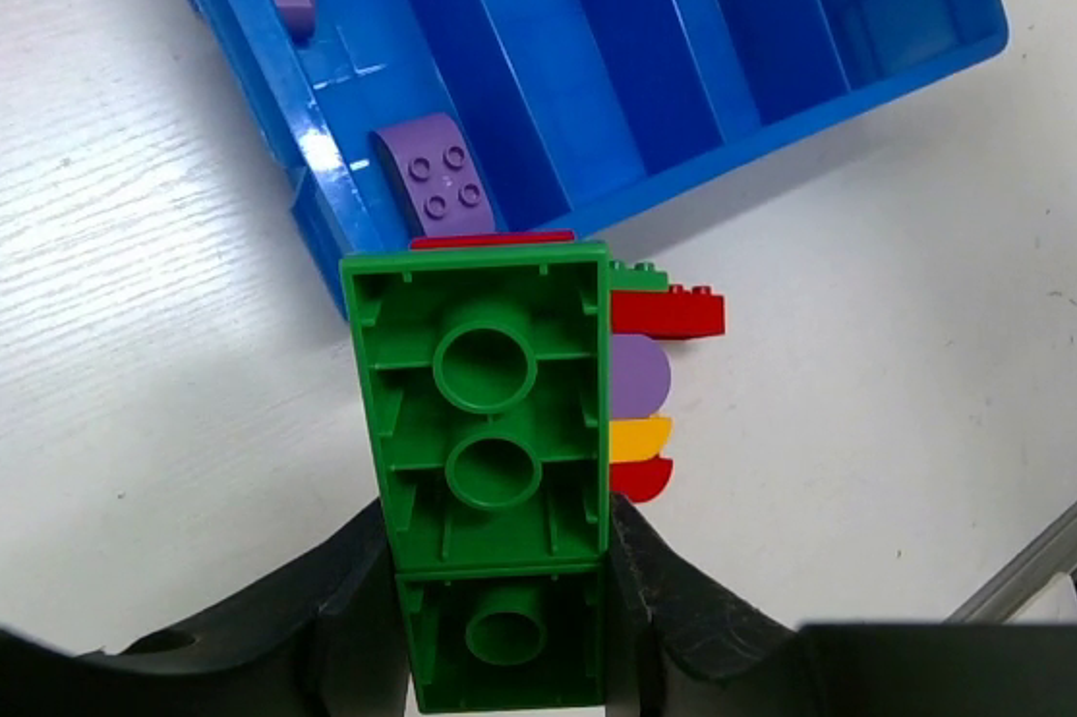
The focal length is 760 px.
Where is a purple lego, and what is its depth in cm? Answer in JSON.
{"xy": [424, 153], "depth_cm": 30.8}
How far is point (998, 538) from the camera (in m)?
0.500
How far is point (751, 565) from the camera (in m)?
0.412
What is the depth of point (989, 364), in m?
0.493
